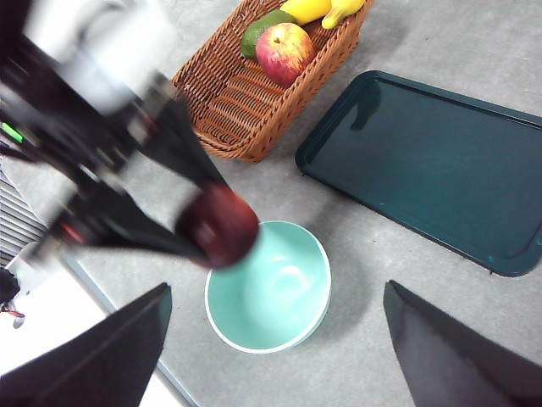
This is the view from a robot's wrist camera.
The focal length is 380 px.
Q1. Would the plum seen at <222, 225> make it through a 3 centimetres-wide passage? True or false?
A1. False

Q2. depth from camera for the dark tray seen at <431, 164>
No need to be exact.
A2. Roughly 40 centimetres

